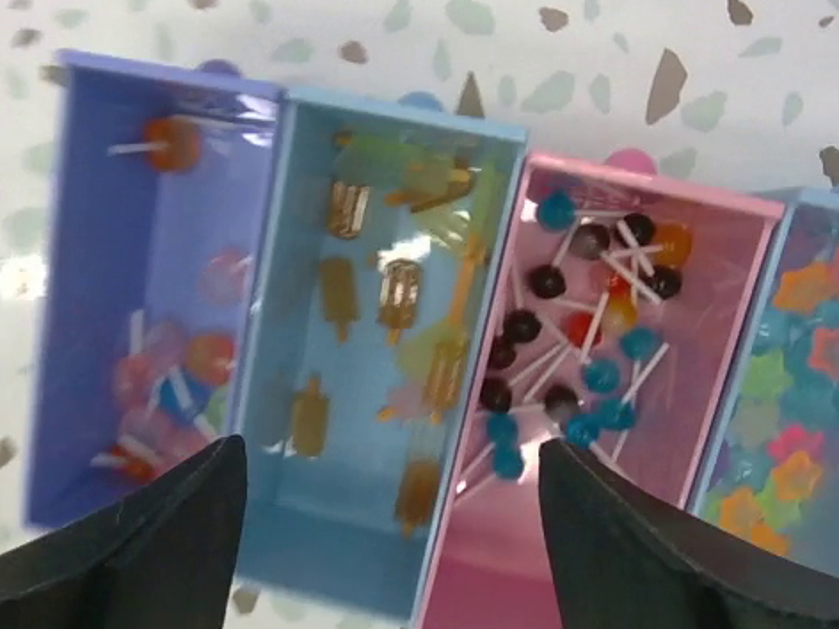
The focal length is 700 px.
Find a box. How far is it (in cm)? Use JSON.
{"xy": [372, 286], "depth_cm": 28.9}
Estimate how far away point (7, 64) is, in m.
0.298
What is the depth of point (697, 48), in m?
0.263
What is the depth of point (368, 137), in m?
0.267
